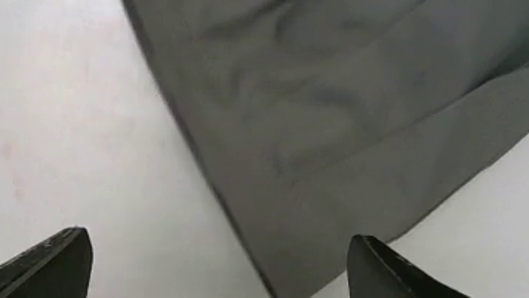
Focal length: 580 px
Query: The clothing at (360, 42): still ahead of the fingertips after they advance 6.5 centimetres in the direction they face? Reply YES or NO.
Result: YES
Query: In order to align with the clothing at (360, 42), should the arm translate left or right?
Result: right
